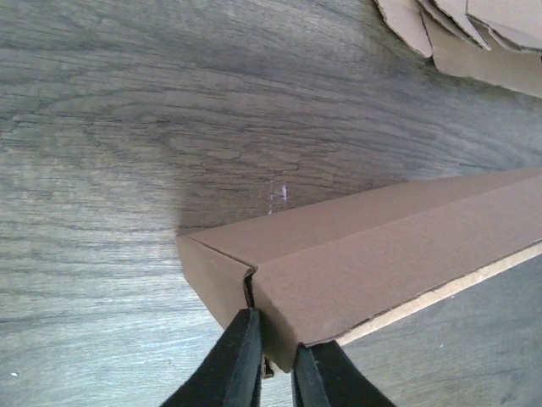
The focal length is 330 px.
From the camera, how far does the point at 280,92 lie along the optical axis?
235 millimetres

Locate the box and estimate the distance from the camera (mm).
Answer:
(373, 254), 109 mm

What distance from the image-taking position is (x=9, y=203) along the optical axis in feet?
0.570

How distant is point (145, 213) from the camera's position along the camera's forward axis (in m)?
0.202

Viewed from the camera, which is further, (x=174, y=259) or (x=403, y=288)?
(x=174, y=259)

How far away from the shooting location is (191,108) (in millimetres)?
210

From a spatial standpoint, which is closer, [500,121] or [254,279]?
[254,279]

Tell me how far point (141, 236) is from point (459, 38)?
0.307m

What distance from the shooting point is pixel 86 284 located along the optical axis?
191 millimetres

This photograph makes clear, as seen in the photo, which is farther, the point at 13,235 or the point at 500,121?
the point at 500,121

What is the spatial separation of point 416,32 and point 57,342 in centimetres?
33.1

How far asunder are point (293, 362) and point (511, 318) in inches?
15.76

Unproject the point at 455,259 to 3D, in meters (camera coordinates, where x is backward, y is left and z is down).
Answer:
(-0.107, -0.059, 0.017)

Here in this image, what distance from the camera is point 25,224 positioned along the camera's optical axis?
0.582 ft

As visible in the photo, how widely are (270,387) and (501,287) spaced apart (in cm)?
27.8

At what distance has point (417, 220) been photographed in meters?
0.129

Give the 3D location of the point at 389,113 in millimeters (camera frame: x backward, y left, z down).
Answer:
(-277, -97, -78)

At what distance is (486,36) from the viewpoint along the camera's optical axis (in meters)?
0.287
